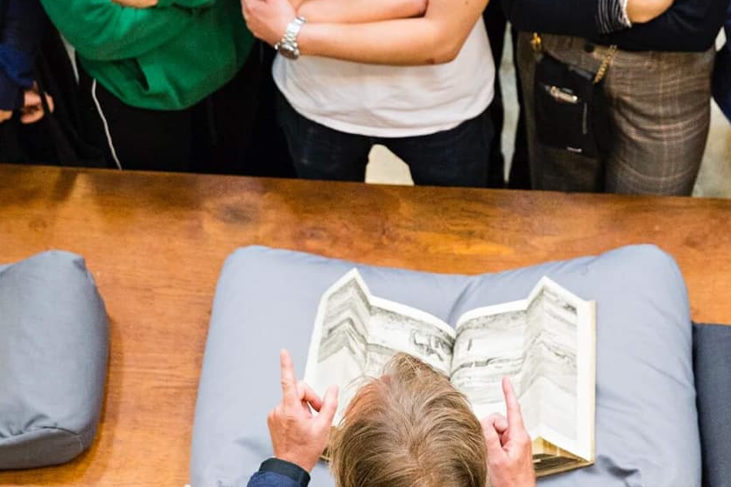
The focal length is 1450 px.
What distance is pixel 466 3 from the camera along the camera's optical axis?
277cm

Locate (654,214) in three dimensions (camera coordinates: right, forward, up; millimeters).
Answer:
(611, 3027, 62)

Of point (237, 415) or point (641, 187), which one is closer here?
point (237, 415)

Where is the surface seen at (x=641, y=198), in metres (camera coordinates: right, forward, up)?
(0.59, 3.06, 0.10)

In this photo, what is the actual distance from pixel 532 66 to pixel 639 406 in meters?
0.92

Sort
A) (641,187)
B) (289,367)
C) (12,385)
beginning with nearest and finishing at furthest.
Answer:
(289,367)
(12,385)
(641,187)

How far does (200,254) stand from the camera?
2.97 meters

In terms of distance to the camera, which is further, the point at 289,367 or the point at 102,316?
the point at 102,316

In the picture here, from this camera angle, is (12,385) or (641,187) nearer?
(12,385)

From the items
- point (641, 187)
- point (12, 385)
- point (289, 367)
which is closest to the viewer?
point (289, 367)

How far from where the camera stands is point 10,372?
8.67ft

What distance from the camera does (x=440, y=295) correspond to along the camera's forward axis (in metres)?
2.77

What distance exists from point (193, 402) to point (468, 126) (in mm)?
843

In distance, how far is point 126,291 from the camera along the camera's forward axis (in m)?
2.90

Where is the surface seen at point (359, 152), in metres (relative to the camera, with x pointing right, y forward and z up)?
(-0.01, 3.11, 0.20)

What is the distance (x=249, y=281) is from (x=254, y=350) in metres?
0.17

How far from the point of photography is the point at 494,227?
3.00m

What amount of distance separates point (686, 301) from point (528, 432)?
0.53 metres

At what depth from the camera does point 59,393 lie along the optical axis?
8.58 ft

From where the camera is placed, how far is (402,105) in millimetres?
2958

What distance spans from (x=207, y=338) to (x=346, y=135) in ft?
1.91

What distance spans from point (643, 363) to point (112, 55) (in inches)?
48.2

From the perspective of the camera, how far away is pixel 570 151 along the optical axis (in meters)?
3.16
